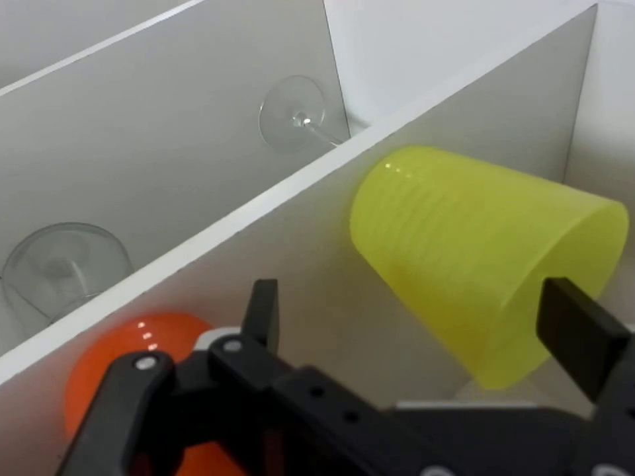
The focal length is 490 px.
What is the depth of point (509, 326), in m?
0.17
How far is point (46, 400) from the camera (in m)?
0.16
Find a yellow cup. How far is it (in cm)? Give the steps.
Position in the image: (469, 229)
Edge pixels: (411, 311), (543, 179)
Size in pixels = √((543 − 411)² + (311 − 179)²) = 187 px
Real size ≈ 6.9 cm
Depth = focal length × real size ÷ size in pixels = 490 × 6.9 ÷ 187 = 18.1 cm
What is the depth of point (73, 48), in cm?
56.9
